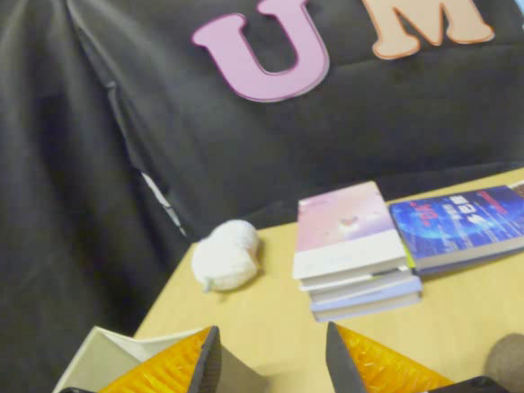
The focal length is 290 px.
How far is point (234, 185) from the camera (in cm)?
80.9
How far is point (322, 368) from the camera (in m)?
0.347
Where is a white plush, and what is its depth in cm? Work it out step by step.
Location: (224, 262)
Opposite edges: (192, 255), (256, 255)
Size in pixels = 256 - 192 = 64 px
Real size ≈ 12.3 cm
Distance = focal length * real size / size in pixels = 290 * 12.3 / 64 = 55.7 cm
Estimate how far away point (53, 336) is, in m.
0.479
